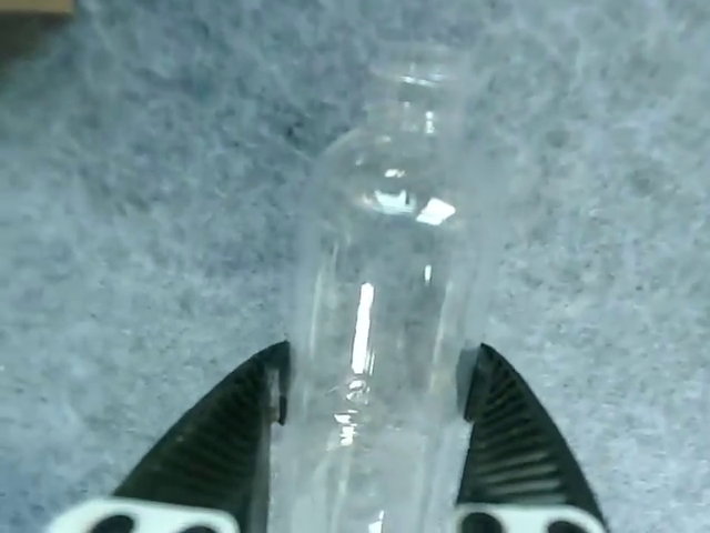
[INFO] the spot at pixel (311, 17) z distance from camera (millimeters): 103
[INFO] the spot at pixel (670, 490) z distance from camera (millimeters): 153
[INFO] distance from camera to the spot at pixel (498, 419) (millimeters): 97
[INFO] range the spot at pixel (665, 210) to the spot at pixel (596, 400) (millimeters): 56
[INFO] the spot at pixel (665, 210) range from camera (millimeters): 117
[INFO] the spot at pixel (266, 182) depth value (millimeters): 119
